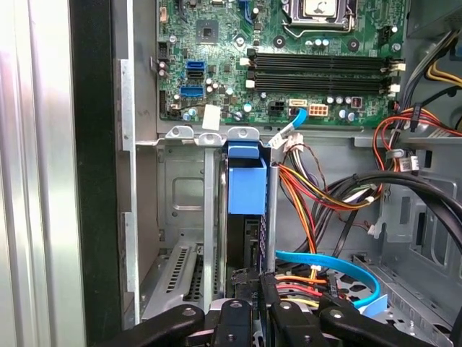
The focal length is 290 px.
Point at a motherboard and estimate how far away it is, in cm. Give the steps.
Location: (258, 59)
Edges: (156, 63), (403, 63)
Size in pixels = 403 - 156 = 247 px
Physical size ~ 24.6 cm
Distance = focal length * physical size / size in pixels = 290 * 24.6 / 247 = 28.9 cm
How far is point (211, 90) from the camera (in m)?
0.287
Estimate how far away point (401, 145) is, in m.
0.283
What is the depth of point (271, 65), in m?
0.288
